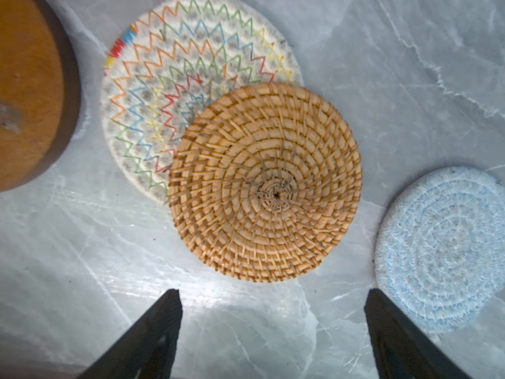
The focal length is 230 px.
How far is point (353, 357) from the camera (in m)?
0.161
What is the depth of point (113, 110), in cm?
11.1
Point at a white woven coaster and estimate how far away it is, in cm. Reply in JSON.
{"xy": [158, 92], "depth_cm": 11.4}
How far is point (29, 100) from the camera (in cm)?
10.2
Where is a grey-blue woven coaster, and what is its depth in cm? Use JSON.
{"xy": [444, 249], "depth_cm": 15.0}
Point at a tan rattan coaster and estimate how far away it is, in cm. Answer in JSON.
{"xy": [265, 183], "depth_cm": 12.2}
